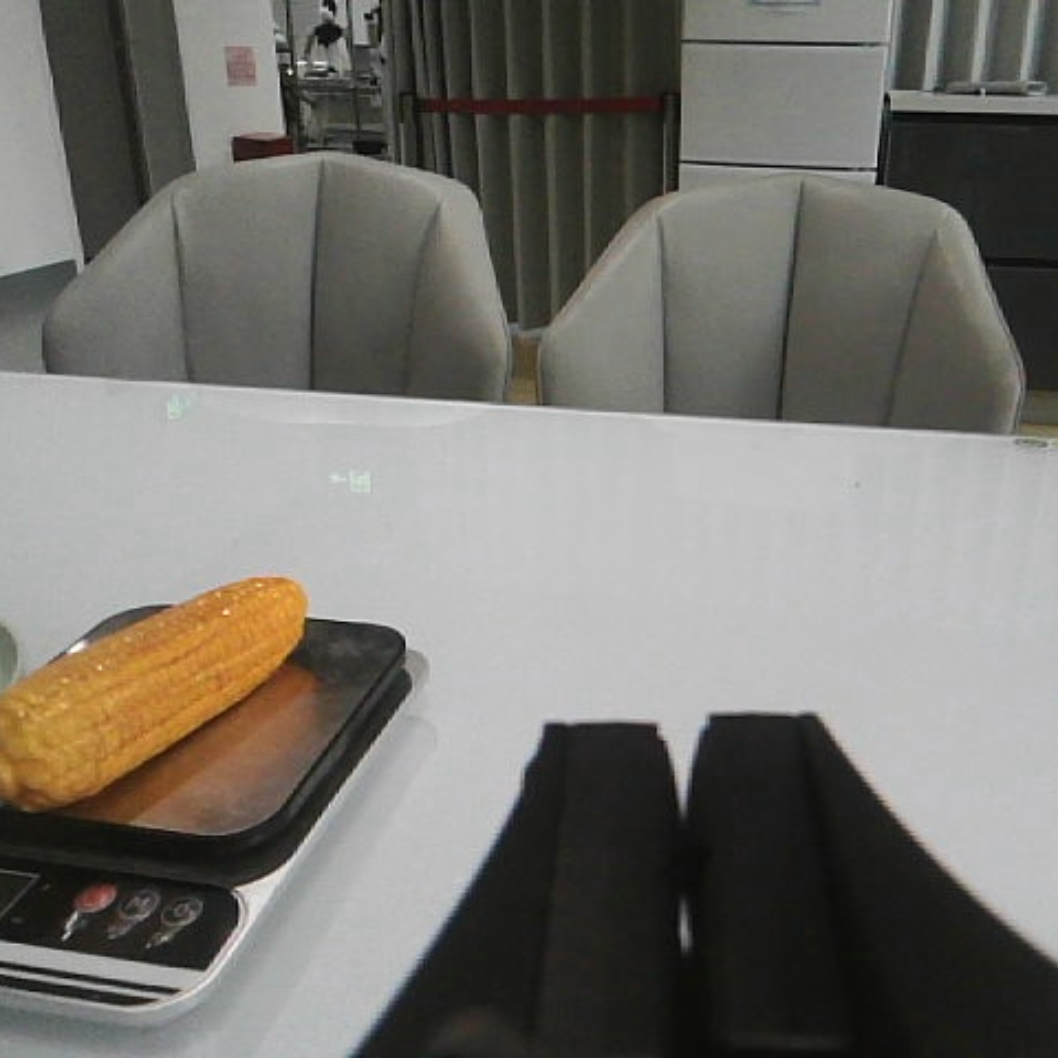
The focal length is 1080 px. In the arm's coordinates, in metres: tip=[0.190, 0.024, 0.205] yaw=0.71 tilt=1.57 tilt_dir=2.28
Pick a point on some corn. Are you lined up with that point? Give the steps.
Corn: pixel (113, 704)
Going straight down, the gripper lands at: (684, 801)
Gap right in the picture: about -0.186 m
Gap up in the picture: about 0.215 m
Picture right, in the arm's axes = (cos(yaw), sin(yaw)) = (cos(0.71), sin(0.71)) = (0.758, 0.652)
Picture up, in the arm's axes = (-sin(yaw), cos(yaw)) = (-0.652, 0.758)
Move = gap right * picture right + gap up * picture up = -0.186 * (0.758, 0.652) + 0.215 * (-0.652, 0.758) = (-0.281, 0.042) m
Goal = tip + move = (0.190, 0.024) + (-0.281, 0.042) = (-0.091, 0.066) m
Length of the move = sqrt((-0.281)^2 + 0.042^2) = 0.284 m
Lined up (within 0.02 m)? 0.284 >= 0.02, so no
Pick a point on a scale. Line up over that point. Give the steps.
Scale: pixel (106, 909)
Going straight down, the gripper lands at: (684, 801)
Gap right in the picture: about -0.177 m
Gap up in the picture: about 0.173 m, ignoring height (the point only appears below the landing spot because of the viewpoint)
Picture right, in the arm's axes = (cos(yaw), sin(yaw)) = (cos(0.71), sin(0.71)) = (0.758, 0.652)
Picture up, in the arm's axes = (-sin(yaw), cos(yaw)) = (-0.652, 0.758)
Move = gap right * picture right + gap up * picture up = -0.177 * (0.758, 0.652) + 0.173 * (-0.652, 0.758) = (-0.247, 0.016) m
Goal = tip + move = (0.190, 0.024) + (-0.247, 0.016) = (-0.057, 0.040) m
Length of the move = sqrt((-0.247)^2 + 0.016^2) = 0.248 m
Lined up before the move (within 0.02 m)? 0.248 >= 0.02, so no
